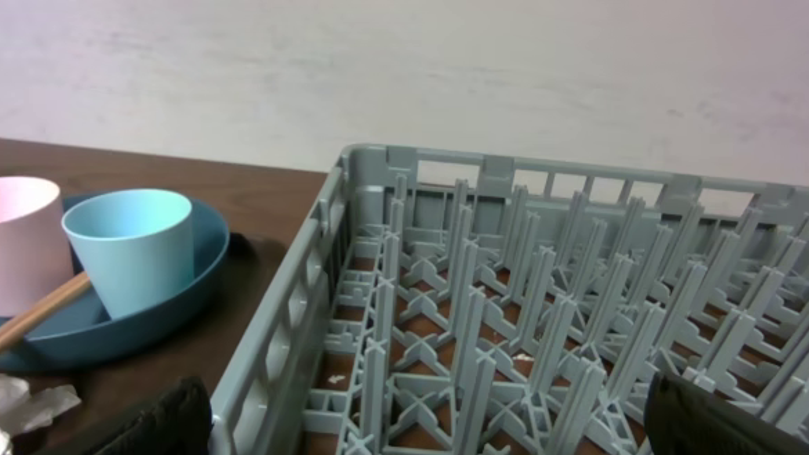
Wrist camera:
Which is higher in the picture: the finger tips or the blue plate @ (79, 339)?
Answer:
In the picture, the blue plate @ (79, 339) appears higher than the finger tips.
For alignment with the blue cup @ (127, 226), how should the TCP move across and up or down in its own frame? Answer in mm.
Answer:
It's 211 mm left and 49 mm down in the gripper's frame.
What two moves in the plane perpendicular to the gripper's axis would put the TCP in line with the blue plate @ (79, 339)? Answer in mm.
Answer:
Move 200 mm left and 87 mm down.
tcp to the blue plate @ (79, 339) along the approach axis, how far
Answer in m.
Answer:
It's 0.142 m.
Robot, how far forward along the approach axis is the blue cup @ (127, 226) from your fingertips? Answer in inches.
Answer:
Around 8.9 in to go.
